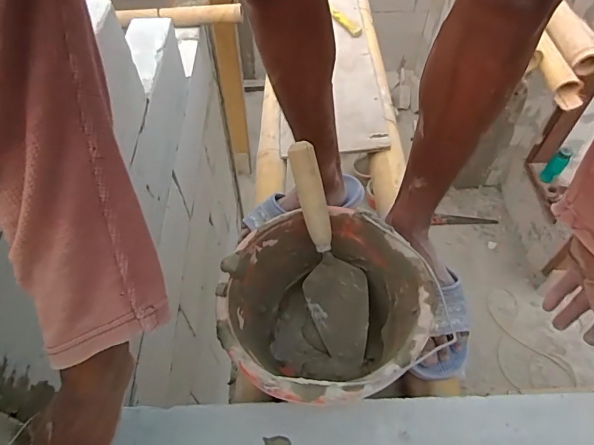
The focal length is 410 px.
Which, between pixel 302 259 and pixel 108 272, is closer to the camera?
pixel 108 272

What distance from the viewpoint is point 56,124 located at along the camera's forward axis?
0.21 meters

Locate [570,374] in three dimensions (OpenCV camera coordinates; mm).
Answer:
(1351, 749, 2045)

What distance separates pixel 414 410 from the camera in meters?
0.45

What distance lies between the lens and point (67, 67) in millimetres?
208

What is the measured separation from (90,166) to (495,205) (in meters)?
2.83

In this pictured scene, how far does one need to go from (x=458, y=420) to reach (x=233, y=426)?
0.24 metres

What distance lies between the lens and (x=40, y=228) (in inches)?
9.14

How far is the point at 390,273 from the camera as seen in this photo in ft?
1.74

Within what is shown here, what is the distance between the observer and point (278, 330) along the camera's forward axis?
0.60m

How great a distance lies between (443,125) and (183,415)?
0.43m

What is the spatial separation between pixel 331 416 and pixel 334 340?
0.401 feet

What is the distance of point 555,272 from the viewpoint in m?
2.26

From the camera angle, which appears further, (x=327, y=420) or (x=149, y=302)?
(x=327, y=420)

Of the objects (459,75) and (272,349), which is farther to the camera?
(272,349)

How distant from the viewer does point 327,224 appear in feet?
1.71

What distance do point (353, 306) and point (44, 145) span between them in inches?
17.06

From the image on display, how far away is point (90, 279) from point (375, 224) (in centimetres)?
34.6

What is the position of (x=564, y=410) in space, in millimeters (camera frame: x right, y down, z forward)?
(278, 195, 430)

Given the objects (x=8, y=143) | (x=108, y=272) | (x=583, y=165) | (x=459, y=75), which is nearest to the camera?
(x=8, y=143)

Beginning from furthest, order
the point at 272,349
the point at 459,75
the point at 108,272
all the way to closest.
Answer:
the point at 272,349
the point at 459,75
the point at 108,272

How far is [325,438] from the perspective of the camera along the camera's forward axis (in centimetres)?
44.8

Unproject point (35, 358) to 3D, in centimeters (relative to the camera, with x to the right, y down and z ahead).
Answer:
(-26.9, 14.0, 42.7)
